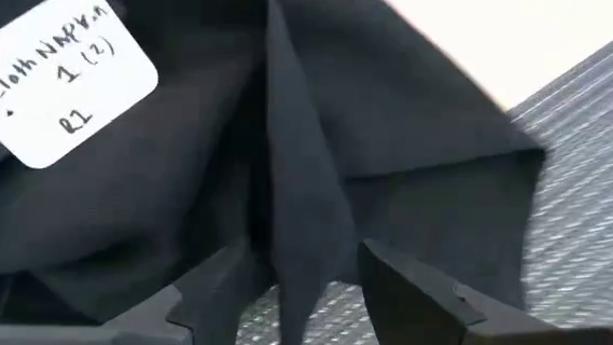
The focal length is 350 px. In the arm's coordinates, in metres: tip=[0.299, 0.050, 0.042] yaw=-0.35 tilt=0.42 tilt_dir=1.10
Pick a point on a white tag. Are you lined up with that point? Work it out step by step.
White tag: at (56, 74)
Going straight down, the gripper lands at: (296, 253)
Offset right in the picture: about -0.076 m
Offset up in the picture: about 0.055 m
Picture right, in the arm's axes = (cos(yaw), sin(yaw)) = (cos(-0.35), sin(-0.35)) = (0.939, -0.343)
Picture up, in the arm's axes = (-sin(yaw), cos(yaw)) = (0.343, 0.939)
Move = offset right * picture right + offset up * picture up = -0.076 * (0.939, -0.343) + 0.055 * (0.343, 0.939) = (-0.052, 0.078) m
Target = tip + move = (0.299, 0.050) + (-0.052, 0.078) = (0.247, 0.128) m
Length of the move = sqrt((-0.052)^2 + 0.078^2) = 0.094 m
Lined up (within 0.02 m)? 0.094 >= 0.02, so no
